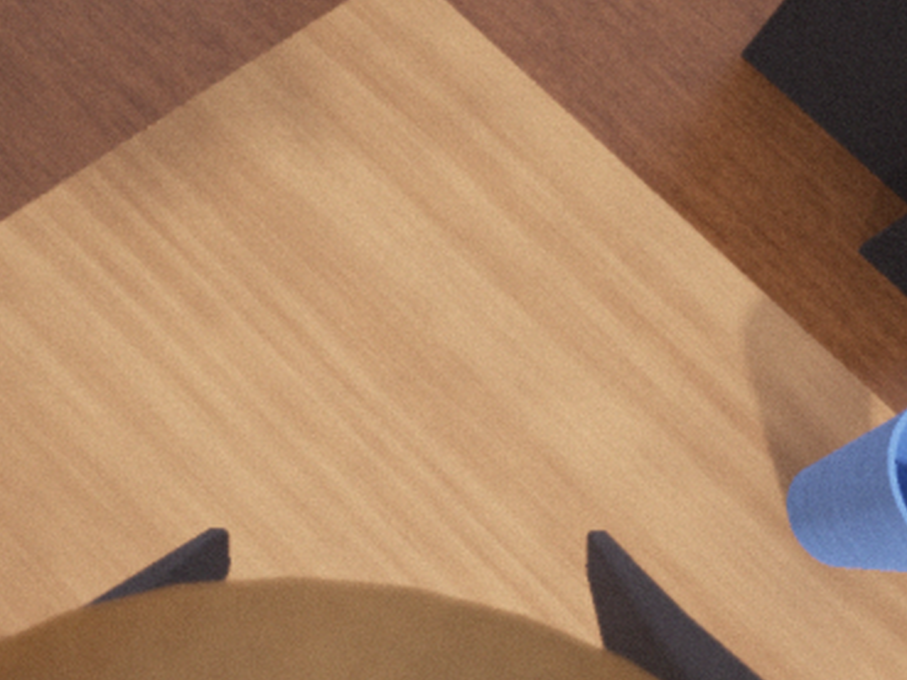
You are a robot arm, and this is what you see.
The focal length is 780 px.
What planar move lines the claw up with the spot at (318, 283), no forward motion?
Shift 5.4 cm to the left and 2.7 cm up.
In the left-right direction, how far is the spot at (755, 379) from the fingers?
Roughly 15.0 cm to the right.
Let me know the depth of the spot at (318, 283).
It's 34.1 cm away.
